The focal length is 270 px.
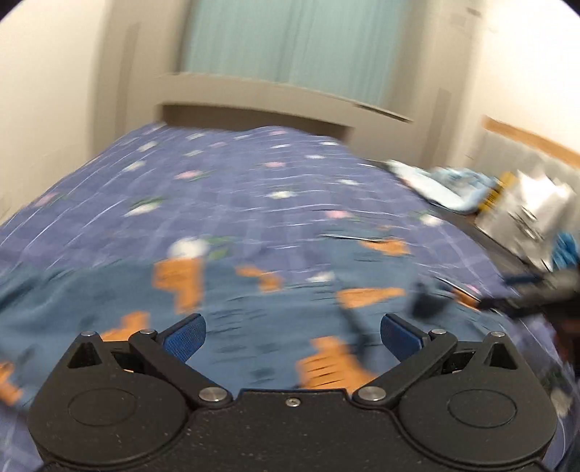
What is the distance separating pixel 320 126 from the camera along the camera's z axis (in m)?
1.766

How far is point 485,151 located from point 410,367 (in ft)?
6.193

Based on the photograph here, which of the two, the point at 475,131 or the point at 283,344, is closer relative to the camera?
the point at 283,344

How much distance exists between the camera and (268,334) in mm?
223

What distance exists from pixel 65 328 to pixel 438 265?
0.489m

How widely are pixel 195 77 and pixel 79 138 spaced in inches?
33.98

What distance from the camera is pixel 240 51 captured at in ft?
5.428

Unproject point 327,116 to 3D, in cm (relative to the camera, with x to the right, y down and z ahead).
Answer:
(23.0, -90.3, 165.8)

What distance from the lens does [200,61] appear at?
64.32 inches

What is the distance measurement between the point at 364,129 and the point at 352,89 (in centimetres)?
52.9

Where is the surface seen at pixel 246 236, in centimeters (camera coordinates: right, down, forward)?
(-6.5, -2.0, 37.5)

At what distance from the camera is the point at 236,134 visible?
1147 millimetres

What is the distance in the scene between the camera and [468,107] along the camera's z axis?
66.57 inches

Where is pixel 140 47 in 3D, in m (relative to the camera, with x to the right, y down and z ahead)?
(-0.961, -1.284, 1.142)

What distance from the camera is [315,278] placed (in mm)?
315

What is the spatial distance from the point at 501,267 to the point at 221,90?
1.694 meters

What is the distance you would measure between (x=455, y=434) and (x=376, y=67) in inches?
99.06

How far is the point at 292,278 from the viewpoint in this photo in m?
0.305

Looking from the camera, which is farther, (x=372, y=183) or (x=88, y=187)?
(x=372, y=183)

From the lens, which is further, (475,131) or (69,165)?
(475,131)

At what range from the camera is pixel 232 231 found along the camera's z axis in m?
0.380

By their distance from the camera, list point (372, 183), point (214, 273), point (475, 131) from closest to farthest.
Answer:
point (214, 273) → point (372, 183) → point (475, 131)

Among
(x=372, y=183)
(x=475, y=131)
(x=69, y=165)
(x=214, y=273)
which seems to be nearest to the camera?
(x=214, y=273)
